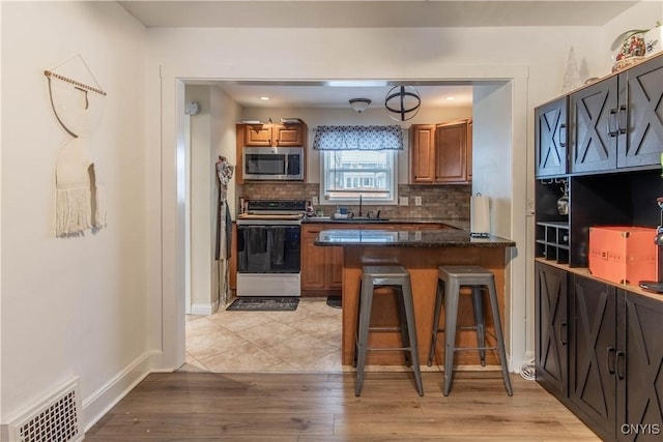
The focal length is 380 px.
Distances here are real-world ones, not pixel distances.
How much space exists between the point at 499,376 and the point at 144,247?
255cm

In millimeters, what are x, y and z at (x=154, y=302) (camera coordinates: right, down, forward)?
(-1212, 561, 2594)

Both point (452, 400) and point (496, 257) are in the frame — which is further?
point (496, 257)

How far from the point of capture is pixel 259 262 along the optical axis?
451cm

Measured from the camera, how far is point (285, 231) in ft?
14.8

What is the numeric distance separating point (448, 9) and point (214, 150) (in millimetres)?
2611

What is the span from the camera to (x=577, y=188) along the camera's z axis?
2105 mm

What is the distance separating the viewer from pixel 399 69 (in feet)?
8.42

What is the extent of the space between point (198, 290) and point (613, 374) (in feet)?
11.5

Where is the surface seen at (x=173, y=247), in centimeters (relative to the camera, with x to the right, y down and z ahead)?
(-108, 18, 259)

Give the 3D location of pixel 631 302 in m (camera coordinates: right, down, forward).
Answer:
(1.33, 0.36, 1.67)

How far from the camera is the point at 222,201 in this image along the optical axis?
4113 mm

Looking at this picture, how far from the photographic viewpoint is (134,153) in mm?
2428

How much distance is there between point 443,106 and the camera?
197 inches

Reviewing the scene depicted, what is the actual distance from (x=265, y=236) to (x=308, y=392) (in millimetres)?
2407

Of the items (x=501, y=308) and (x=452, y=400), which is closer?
(x=452, y=400)

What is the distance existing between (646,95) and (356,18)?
161cm

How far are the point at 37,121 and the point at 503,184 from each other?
2.74 metres

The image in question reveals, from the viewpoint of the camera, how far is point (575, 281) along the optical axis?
207 centimetres

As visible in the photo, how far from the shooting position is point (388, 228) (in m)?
4.54

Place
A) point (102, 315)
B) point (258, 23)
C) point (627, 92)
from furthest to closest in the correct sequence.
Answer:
point (258, 23)
point (102, 315)
point (627, 92)

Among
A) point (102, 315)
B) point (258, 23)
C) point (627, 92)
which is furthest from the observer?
point (258, 23)
